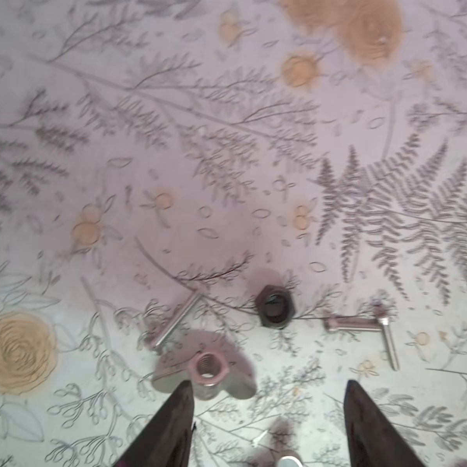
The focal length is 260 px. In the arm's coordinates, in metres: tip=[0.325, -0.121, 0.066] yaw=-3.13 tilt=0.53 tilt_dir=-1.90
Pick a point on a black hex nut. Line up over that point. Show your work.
Black hex nut: at (274, 304)
Going straight down, the gripper lands at: (254, 337)
Offset right in the image ≈ 0.011 m
Offset up in the image ≈ 0.019 m
Image right, in the arm's axes = (cos(yaw), sin(yaw)) = (cos(-3.13), sin(-3.13)) = (-1.000, -0.012)
Image up, in the arm's axes = (-sin(yaw), cos(yaw)) = (0.012, -1.000)
Move = offset right * image right + offset up * image up = 0.011 * (-1.000, -0.012) + 0.019 * (0.012, -1.000) = (-0.011, -0.019) m
Target = tip + move = (0.325, -0.121) + (-0.011, -0.019) = (0.314, -0.140) m
Distance to move = sqrt((-0.011)^2 + (-0.019)^2) = 0.022 m
Lined up before moving (within 0.02 m)? 0.022 >= 0.02, so no
